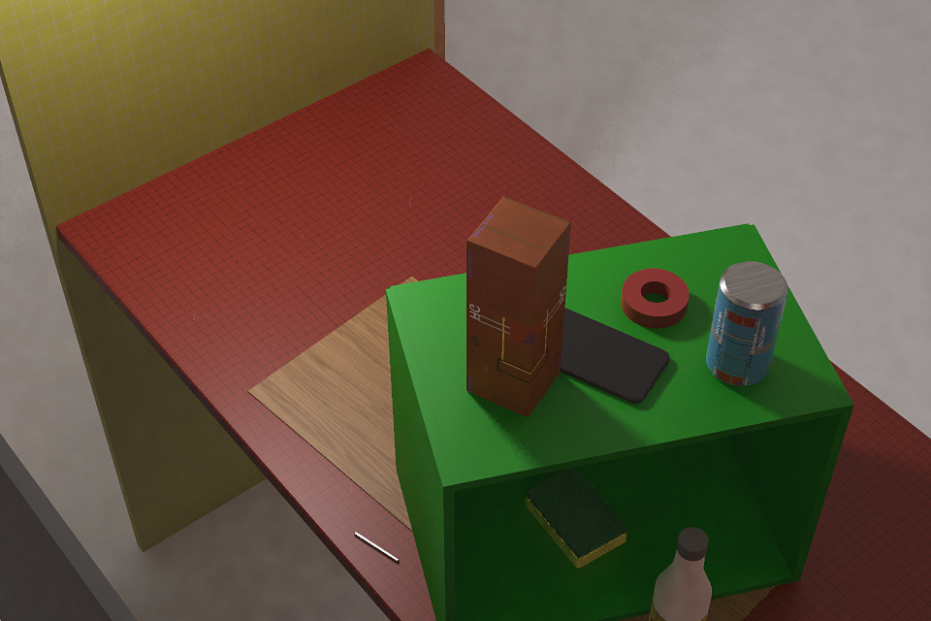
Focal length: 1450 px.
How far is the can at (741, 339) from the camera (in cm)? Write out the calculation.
True span ≈ 13.1 cm
Edge pixels: (731, 384), (759, 263)
Span in pixels = √((759 − 731)² + (384 − 263)²) = 124 px
Depth = focal length × true span ÷ span in pixels = 1450 × 13.1 ÷ 124 = 153.2 cm
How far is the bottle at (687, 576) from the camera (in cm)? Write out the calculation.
True span ≈ 4.7 cm
Edge pixels: (663, 572), (708, 580)
Span in pixels = √((708 − 663)² + (580 − 572)²) = 46 px
Depth = focal length × true span ÷ span in pixels = 1450 × 4.7 ÷ 46 = 148.2 cm
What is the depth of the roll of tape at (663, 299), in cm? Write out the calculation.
True span ≈ 7.0 cm
Edge pixels: (621, 292), (686, 303)
Span in pixels = √((686 − 621)² + (303 − 292)²) = 66 px
Depth = focal length × true span ÷ span in pixels = 1450 × 7.0 ÷ 66 = 153.8 cm
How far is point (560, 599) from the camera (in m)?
1.67
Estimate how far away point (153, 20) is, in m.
2.01
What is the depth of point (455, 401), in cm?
146.7
